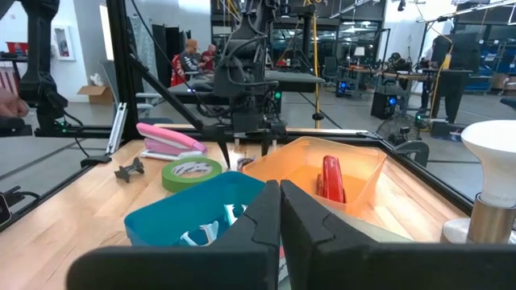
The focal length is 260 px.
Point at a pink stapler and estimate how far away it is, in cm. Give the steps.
Pixel: (171, 146)
Opposite edges: (166, 159), (173, 131)
Span in pixels = sqrt((173 - 166)**2 + (159 - 131)**2) = 29 px
Actual span ~ 7.0 cm
Distance = focal length * actual span / span in pixels = 260 * 7.0 / 29 = 62.8 cm
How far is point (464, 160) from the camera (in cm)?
292.2
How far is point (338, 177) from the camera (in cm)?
44.4
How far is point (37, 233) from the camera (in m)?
0.366
